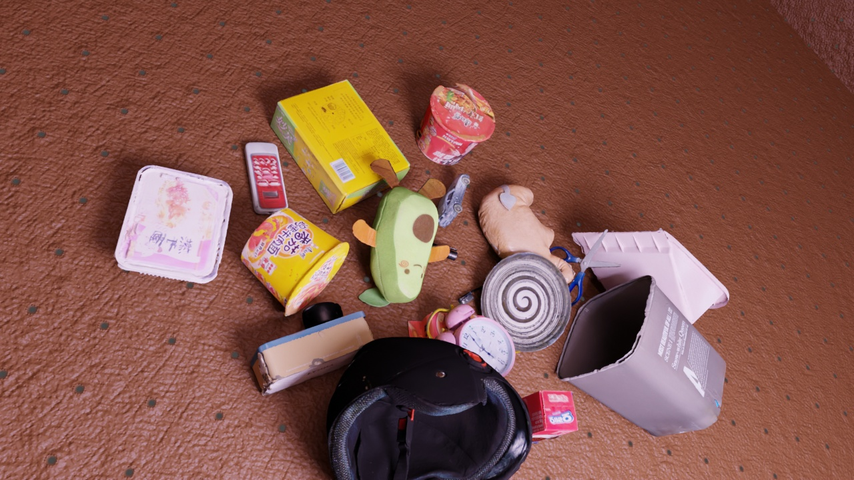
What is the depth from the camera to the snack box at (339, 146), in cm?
109.1
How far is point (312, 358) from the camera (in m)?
0.863
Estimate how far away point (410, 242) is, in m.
0.980
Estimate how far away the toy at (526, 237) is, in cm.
116.4
